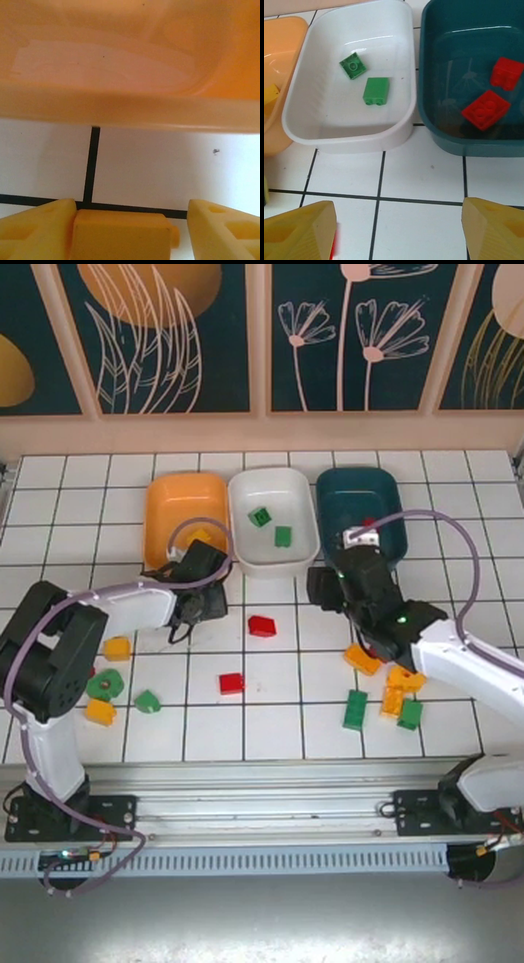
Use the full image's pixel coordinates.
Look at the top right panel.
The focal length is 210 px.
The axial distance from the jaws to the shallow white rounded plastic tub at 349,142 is 12.7 centimetres.
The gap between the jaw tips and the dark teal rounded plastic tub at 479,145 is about 12.8 centimetres.
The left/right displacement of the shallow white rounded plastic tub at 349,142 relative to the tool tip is 4.7 centimetres left.
